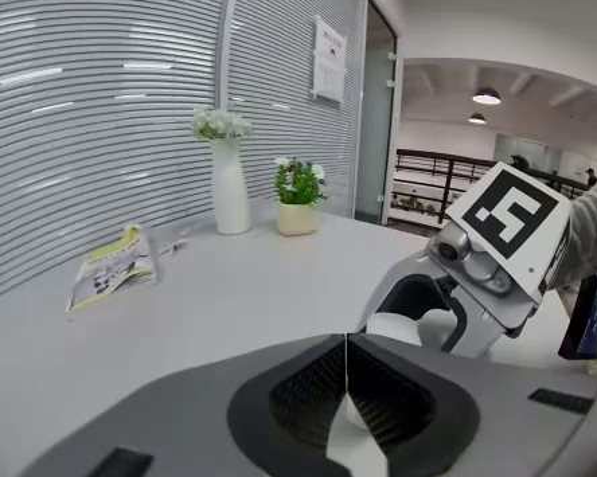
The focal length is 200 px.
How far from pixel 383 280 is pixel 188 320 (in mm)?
275

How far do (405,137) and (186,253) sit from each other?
4.471 m

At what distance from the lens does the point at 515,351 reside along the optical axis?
14.2 cm

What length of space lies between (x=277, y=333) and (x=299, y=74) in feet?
3.950

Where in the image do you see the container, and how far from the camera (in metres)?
(394,327), 0.139 metres

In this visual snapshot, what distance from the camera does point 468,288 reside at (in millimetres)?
116

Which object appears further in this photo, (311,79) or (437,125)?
(437,125)

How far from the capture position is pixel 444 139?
309.1 centimetres

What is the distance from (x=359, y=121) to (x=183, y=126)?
4.474 feet

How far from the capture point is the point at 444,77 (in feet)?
8.330

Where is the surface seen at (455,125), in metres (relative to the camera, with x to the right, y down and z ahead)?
(3.004, -2.294, 2.870)

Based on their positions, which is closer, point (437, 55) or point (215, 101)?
point (215, 101)

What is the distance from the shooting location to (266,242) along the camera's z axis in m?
0.498

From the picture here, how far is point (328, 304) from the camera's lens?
0.287m

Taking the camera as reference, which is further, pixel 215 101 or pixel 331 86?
pixel 331 86

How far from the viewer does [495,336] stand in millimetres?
88

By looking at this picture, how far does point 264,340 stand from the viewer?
9.56 inches

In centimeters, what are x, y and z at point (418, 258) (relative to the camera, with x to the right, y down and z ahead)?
(11.4, 2.0, 16.9)
